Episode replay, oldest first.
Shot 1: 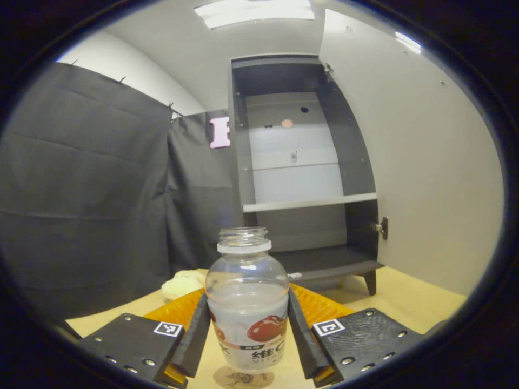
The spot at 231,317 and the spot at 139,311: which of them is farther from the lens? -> the spot at 139,311
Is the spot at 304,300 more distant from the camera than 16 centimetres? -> no
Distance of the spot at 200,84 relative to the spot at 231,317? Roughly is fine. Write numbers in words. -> three hundred twenty-two centimetres
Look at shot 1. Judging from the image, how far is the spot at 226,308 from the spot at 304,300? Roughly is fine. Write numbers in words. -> six centimetres
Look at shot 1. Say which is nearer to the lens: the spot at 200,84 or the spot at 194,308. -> the spot at 194,308
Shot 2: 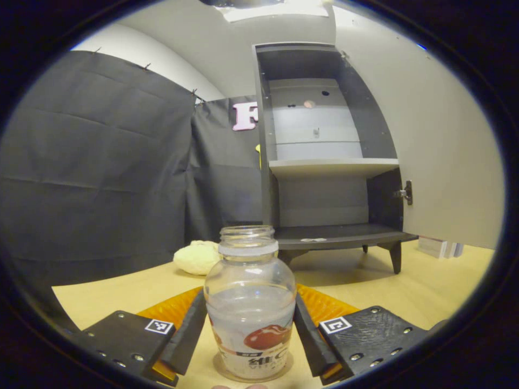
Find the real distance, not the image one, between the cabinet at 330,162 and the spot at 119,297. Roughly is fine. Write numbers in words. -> sixty-three centimetres
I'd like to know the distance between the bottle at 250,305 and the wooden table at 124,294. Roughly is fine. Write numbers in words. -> forty-two centimetres
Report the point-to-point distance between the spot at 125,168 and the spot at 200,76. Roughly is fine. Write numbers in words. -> two hundred forty-one centimetres
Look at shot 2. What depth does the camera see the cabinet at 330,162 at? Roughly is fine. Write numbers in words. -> thirty-eight centimetres
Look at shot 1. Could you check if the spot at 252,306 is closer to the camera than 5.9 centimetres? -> no
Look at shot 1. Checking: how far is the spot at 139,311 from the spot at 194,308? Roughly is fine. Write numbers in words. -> one hundred five centimetres
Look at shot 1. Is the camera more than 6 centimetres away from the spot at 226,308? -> yes
